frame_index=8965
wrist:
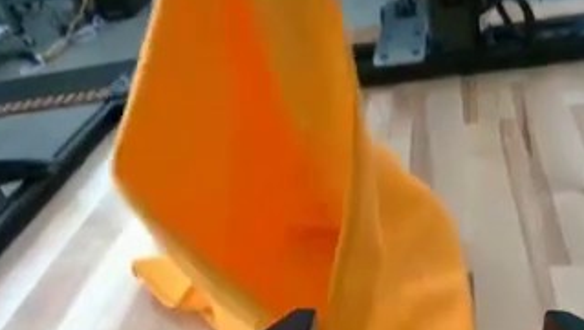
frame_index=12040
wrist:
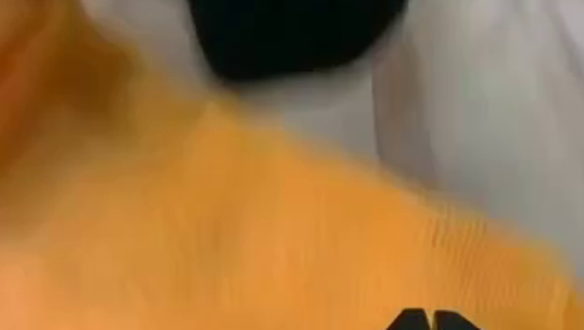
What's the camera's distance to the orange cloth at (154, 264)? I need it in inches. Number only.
5
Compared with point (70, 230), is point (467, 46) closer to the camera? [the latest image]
No.
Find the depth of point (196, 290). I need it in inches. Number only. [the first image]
15
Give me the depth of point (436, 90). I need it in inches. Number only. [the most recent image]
9
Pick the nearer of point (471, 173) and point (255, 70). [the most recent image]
point (255, 70)
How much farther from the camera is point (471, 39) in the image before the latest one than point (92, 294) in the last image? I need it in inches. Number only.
17
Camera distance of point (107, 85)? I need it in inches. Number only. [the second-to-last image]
138
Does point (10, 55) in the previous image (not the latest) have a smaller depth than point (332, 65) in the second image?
No.
